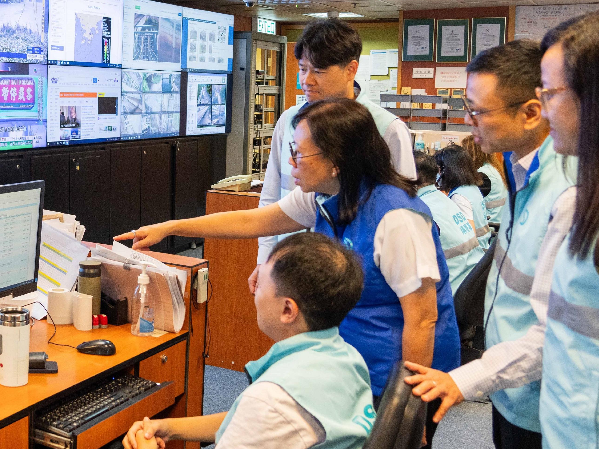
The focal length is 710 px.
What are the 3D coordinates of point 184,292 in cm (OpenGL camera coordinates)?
(-37, -22, -229)

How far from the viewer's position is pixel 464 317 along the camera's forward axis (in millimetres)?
3142

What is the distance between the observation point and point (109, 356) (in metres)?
2.00

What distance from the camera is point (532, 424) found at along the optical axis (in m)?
1.41

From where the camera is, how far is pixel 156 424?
61.8 inches

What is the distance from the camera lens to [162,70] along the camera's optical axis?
21.7 ft

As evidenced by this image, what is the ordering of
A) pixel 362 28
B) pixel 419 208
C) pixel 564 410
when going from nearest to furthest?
1. pixel 564 410
2. pixel 419 208
3. pixel 362 28

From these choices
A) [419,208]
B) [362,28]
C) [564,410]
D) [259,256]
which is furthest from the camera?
[362,28]

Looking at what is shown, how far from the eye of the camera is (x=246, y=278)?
3.70 meters

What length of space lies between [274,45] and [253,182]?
498 cm

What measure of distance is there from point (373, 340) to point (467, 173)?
7.30 feet

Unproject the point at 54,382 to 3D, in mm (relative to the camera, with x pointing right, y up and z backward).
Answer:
(-618, -397, -1791)

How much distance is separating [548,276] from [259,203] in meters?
1.94

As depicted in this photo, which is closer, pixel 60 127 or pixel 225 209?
pixel 225 209

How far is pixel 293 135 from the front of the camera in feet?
6.88

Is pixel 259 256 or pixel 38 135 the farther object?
pixel 38 135

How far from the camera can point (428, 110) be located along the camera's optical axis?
7.87 metres

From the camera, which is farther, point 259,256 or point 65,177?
point 65,177

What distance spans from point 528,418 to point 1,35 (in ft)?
15.4

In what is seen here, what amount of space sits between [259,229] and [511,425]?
1.09 m

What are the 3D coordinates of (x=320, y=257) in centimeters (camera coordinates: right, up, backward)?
(4, -6, -140)

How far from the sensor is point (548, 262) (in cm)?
131

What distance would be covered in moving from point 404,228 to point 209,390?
2.25 meters
